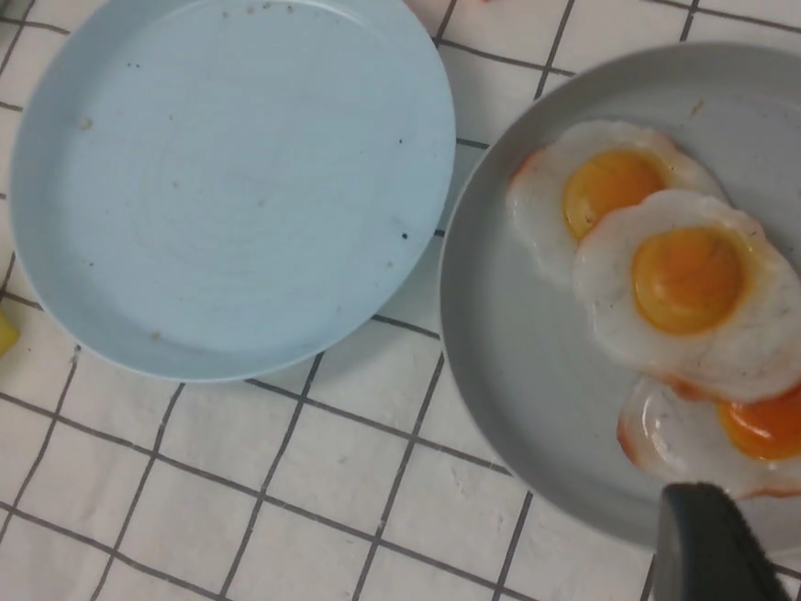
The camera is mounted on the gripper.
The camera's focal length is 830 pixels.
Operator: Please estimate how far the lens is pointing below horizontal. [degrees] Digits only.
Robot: 69
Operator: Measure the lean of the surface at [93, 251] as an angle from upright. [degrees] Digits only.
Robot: 84
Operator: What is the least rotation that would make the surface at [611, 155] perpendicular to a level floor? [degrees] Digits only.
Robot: 75
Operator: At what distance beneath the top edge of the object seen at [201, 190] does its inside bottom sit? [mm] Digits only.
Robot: 15
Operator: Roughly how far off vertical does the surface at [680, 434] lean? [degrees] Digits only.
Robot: 81
